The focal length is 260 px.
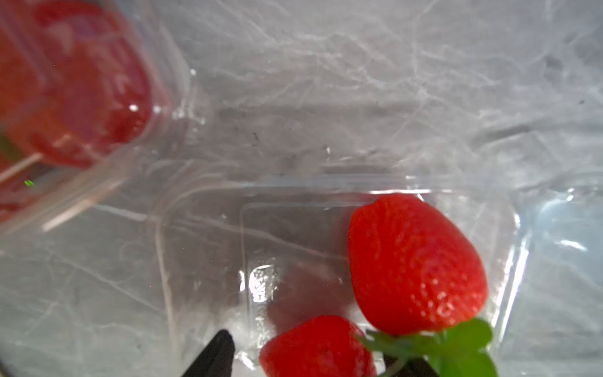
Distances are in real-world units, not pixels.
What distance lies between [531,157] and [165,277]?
0.151m

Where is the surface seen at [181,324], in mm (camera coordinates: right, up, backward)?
(-51, -55, -111)

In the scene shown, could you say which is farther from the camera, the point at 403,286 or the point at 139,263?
the point at 139,263

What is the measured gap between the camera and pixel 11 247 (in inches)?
4.07

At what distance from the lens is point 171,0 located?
3.35 inches

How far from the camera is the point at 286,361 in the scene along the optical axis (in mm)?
93

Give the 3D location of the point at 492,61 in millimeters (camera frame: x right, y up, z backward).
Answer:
(67, 41, -89)

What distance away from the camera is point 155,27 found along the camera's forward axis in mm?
87

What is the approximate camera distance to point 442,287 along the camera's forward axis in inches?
2.85

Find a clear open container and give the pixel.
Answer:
(288, 230)

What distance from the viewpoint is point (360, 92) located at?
0.091m

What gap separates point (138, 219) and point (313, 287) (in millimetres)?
73

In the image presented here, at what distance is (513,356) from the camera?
11.6 cm

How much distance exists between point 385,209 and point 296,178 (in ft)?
0.112

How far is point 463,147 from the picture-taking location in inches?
3.74

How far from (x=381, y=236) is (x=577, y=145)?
0.283 feet
